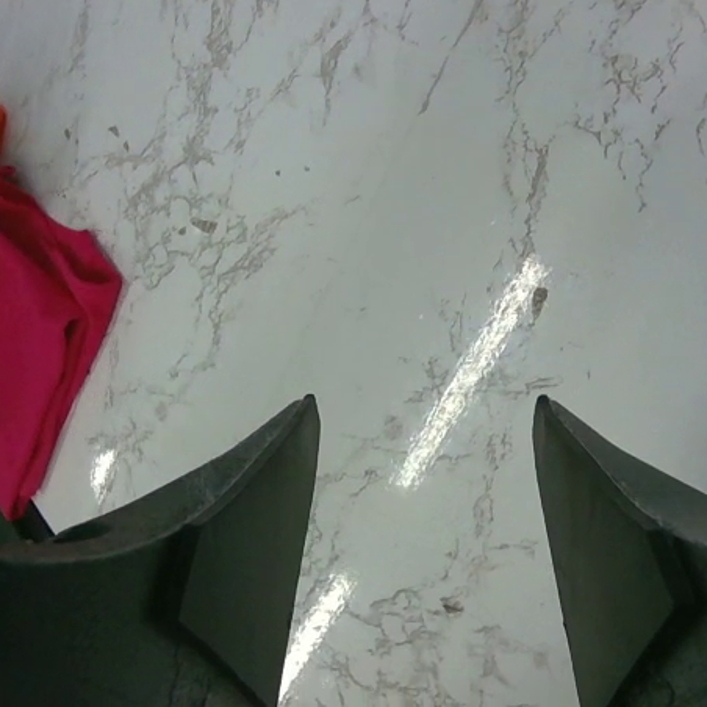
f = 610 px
the cloth at pixel (25, 285) less than 200 mm from the end effector fingertips no
